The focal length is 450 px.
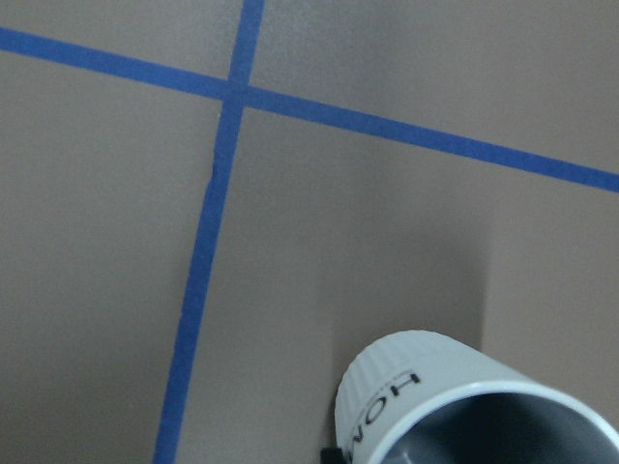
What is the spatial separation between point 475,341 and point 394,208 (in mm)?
81

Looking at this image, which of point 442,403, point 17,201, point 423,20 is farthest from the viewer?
point 423,20

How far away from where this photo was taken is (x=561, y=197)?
0.240m

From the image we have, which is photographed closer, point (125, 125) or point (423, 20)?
point (125, 125)

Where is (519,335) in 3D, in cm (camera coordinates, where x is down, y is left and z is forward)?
(5.5, -11.0, 23.5)

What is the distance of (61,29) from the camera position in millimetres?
203

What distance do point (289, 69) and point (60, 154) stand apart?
0.113 metres

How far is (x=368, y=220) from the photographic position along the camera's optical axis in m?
0.224

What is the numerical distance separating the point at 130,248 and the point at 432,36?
18.4 centimetres

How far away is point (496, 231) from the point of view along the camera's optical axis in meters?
0.234

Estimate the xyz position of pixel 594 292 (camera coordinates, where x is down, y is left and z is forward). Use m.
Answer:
(0.034, -0.154, 0.242)

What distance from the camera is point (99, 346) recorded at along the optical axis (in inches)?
8.00

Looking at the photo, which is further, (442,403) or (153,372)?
(153,372)

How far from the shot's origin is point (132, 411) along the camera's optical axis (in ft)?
0.672

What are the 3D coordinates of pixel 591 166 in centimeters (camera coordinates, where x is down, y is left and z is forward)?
(-3.5, -15.3, 24.3)

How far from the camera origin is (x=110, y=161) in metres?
0.205

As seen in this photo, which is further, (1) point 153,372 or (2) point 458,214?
(2) point 458,214

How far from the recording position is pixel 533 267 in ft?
0.778

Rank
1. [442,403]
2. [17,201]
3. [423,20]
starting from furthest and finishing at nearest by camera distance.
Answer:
[423,20]
[17,201]
[442,403]

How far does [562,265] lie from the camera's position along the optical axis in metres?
0.240

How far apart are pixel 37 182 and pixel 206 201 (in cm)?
7.5

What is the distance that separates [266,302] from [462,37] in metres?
0.169

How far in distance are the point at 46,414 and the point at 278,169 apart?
6.00 inches
